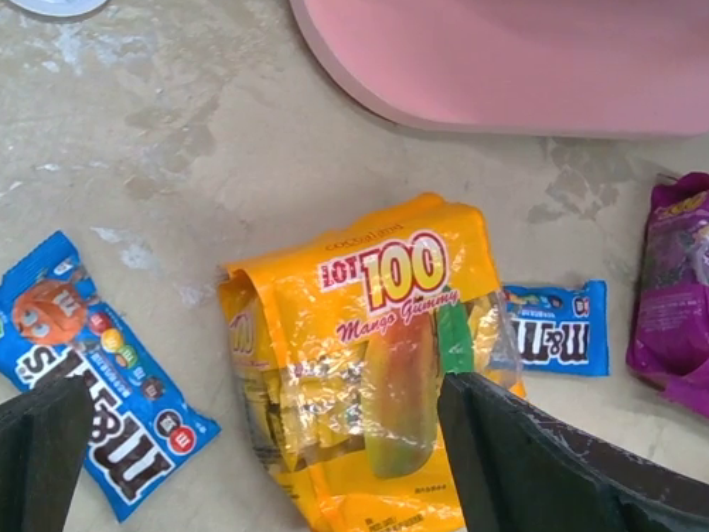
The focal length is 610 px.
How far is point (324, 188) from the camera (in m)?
0.356
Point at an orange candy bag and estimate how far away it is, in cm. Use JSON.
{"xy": [362, 313], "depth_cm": 28.0}
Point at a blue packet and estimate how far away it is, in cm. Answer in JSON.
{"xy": [37, 324], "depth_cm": 27.0}
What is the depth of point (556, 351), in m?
0.385
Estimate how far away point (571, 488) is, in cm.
8.3
